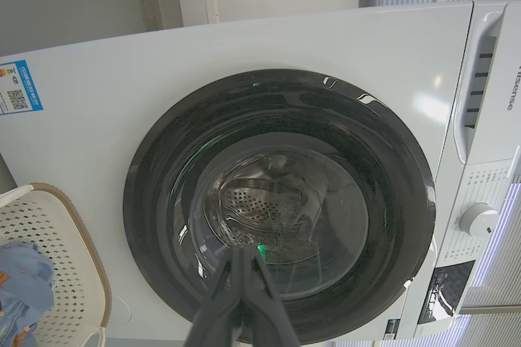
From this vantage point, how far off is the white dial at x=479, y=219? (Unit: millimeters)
431 mm
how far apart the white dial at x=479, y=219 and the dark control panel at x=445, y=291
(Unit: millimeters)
166 mm
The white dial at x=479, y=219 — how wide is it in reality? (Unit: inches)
2.0 in
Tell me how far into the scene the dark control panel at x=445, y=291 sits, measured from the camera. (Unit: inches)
20.6 in
